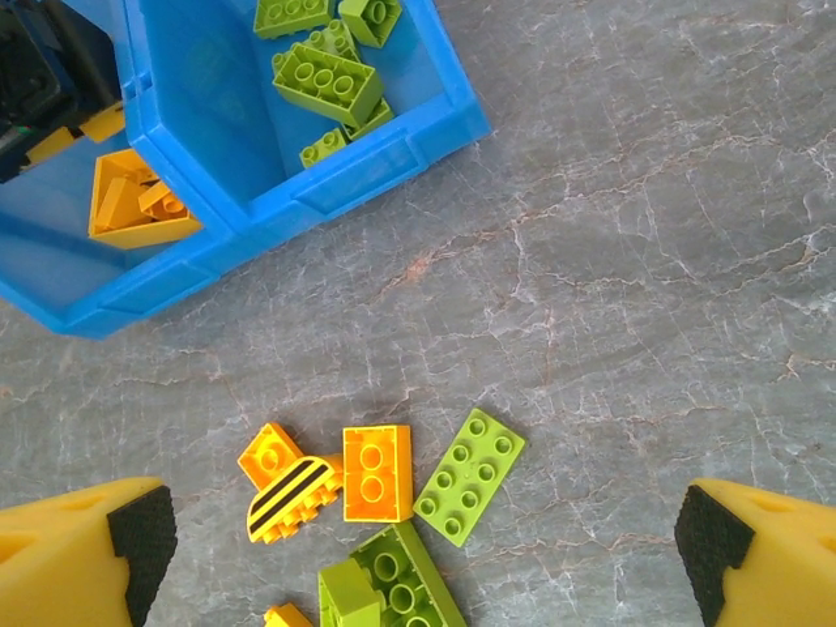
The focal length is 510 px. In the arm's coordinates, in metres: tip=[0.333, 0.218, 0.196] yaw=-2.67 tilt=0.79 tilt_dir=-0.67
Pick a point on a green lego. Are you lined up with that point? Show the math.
Green lego: at (486, 447)
Going straight down, the gripper lands at: (565, 462)
Offset right in the picture ≈ -0.038 m
Offset up in the picture ≈ 0.008 m
Picture right, in the arm's axes = (cos(yaw), sin(yaw)) = (cos(-2.67), sin(-2.67)) = (-0.891, -0.454)
Picture up, in the arm's axes = (-sin(yaw), cos(yaw)) = (0.454, -0.891)
Move = offset right × picture right + offset up × picture up = -0.038 × (-0.891, -0.454) + 0.008 × (0.454, -0.891) = (0.037, 0.010) m
Target = tip + move = (0.333, 0.218) + (0.037, 0.010) = (0.370, 0.228) m
Distance to move = √(0.037² + 0.010²) = 0.038 m
Lined up (within 0.02 m)? 0.038 ≥ 0.02, so no
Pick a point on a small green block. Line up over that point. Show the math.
Small green block: at (379, 22)
Going straight down, the gripper lands at: (565, 462)
Offset right in the picture ≈ -0.096 m
Offset up in the picture ≈ 0.279 m
Picture right, in the arm's axes = (cos(yaw), sin(yaw)) = (cos(-2.67), sin(-2.67)) = (-0.891, -0.454)
Picture up, in the arm's axes = (-sin(yaw), cos(yaw)) = (0.454, -0.891)
Move = offset right × picture right + offset up × picture up = -0.096 × (-0.891, -0.454) + 0.279 × (0.454, -0.891) = (0.212, -0.205) m
Target = tip + move = (0.333, 0.218) + (0.212, -0.205) = (0.545, 0.013) m
Distance to move = √(0.212² + (-0.205)²) = 0.295 m
Lined up already (within 0.02 m)? 0.295 ≥ 0.02, so no
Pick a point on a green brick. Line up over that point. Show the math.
Green brick: at (337, 88)
Going straight down, the gripper lands at: (565, 462)
Offset right in the picture ≈ -0.113 m
Offset up in the picture ≈ 0.219 m
Picture right, in the arm's axes = (cos(yaw), sin(yaw)) = (cos(-2.67), sin(-2.67)) = (-0.891, -0.454)
Picture up, in the arm's axes = (-sin(yaw), cos(yaw)) = (0.454, -0.891)
Move = offset right × picture right + offset up × picture up = -0.113 × (-0.891, -0.454) + 0.219 × (0.454, -0.891) = (0.200, -0.144) m
Target = tip + move = (0.333, 0.218) + (0.200, -0.144) = (0.533, 0.074) m
Distance to move = √(0.200² + (-0.144)²) = 0.246 m
Lined up already (within 0.02 m)? 0.246 ≥ 0.02, so no
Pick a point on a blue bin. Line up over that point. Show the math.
Blue bin: at (210, 123)
Going straight down, the gripper lands at: (565, 462)
Offset right in the picture ≈ -0.171 m
Offset up in the picture ≈ 0.186 m
Picture right, in the arm's axes = (cos(yaw), sin(yaw)) = (cos(-2.67), sin(-2.67)) = (-0.891, -0.454)
Picture up, in the arm's axes = (-sin(yaw), cos(yaw)) = (0.454, -0.891)
Move = offset right × picture right + offset up × picture up = -0.171 × (-0.891, -0.454) + 0.186 × (0.454, -0.891) = (0.237, -0.088) m
Target = tip + move = (0.333, 0.218) + (0.237, -0.088) = (0.570, 0.130) m
Distance to move = √(0.237² + (-0.088)²) = 0.253 m
Lined up already (within 0.02 m)? 0.253 ≥ 0.02, so no
